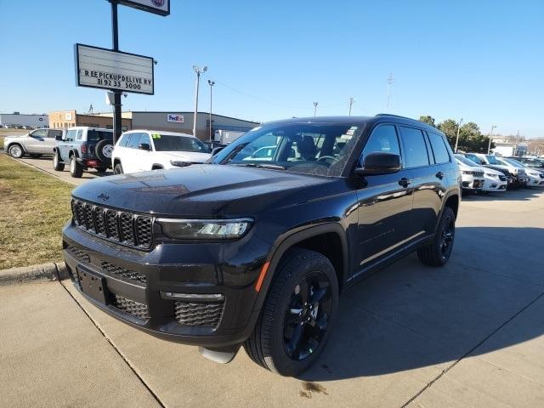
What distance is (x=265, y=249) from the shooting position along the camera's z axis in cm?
209

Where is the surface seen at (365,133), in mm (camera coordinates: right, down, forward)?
(801, -598, 3184)

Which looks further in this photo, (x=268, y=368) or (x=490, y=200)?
(x=490, y=200)

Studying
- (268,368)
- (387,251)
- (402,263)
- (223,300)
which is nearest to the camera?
(223,300)

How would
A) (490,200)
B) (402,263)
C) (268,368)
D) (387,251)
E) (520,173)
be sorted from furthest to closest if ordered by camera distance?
1. (520,173)
2. (490,200)
3. (402,263)
4. (387,251)
5. (268,368)

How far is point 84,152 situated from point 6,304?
33.7 ft

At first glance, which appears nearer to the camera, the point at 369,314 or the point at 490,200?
the point at 369,314

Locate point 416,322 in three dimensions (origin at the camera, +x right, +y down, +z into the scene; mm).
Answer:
(1329, 1088, 3426)

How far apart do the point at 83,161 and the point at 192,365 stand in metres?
11.9

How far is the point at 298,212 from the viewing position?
2348 mm

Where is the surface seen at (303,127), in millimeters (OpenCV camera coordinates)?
(303, -732, 3553)

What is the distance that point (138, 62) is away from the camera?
1222 centimetres

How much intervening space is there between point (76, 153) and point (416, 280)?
39.8ft

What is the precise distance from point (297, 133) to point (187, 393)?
2.30 meters

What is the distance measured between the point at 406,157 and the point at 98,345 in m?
3.30

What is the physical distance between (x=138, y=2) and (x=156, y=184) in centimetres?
1144

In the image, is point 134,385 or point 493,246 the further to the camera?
point 493,246

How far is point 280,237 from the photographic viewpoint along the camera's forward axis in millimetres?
2186

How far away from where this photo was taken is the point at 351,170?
9.68 ft

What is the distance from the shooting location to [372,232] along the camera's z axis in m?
3.15

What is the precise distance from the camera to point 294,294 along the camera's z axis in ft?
8.01

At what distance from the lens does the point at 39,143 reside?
22031 mm

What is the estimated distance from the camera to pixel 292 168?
10.2 feet
